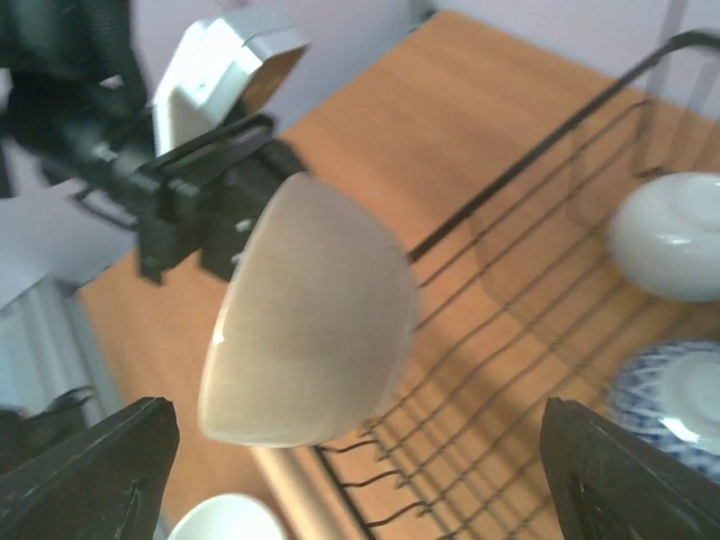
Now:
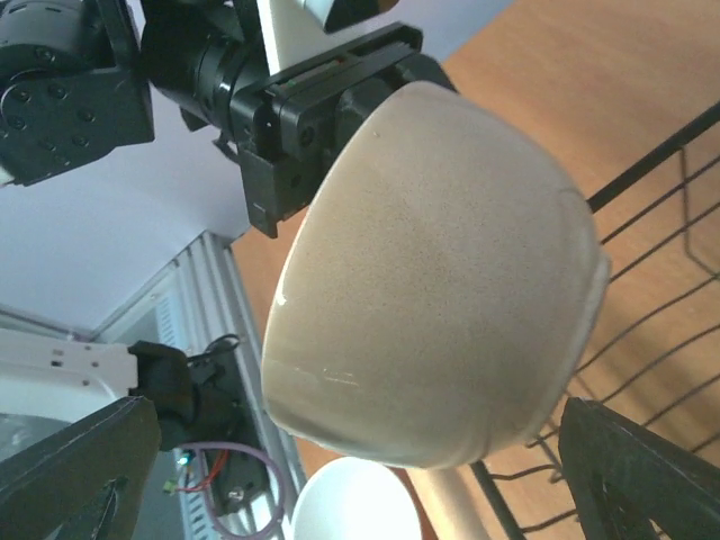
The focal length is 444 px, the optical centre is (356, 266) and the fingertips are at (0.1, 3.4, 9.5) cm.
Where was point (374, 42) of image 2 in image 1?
[239, 126]
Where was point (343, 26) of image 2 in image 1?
[229, 123]
